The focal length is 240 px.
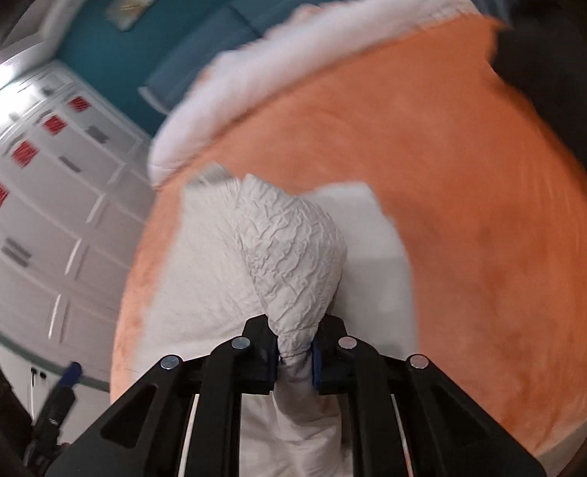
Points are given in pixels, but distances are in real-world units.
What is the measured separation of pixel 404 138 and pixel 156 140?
1135mm

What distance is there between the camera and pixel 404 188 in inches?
10.23

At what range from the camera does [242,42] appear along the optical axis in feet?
3.845

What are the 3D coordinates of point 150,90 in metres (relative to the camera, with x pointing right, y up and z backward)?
(-1.147, 1.182, -1.344)

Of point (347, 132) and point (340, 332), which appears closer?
point (340, 332)

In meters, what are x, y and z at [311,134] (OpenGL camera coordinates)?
(0.038, 0.218, -0.457)

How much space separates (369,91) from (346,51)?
31.6cm

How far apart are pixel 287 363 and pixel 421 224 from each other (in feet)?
0.673

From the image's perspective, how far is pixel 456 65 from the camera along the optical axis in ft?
0.980

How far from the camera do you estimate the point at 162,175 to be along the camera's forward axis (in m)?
1.032

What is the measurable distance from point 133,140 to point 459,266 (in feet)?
7.834

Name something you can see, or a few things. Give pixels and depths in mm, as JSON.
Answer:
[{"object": "garment", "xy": [291, 256], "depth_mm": 93}]

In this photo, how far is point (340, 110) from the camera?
17.42 inches

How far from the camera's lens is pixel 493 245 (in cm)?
16.2

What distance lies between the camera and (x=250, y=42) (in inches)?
45.86

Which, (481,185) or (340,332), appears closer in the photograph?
(340,332)

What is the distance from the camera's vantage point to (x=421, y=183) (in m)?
0.247
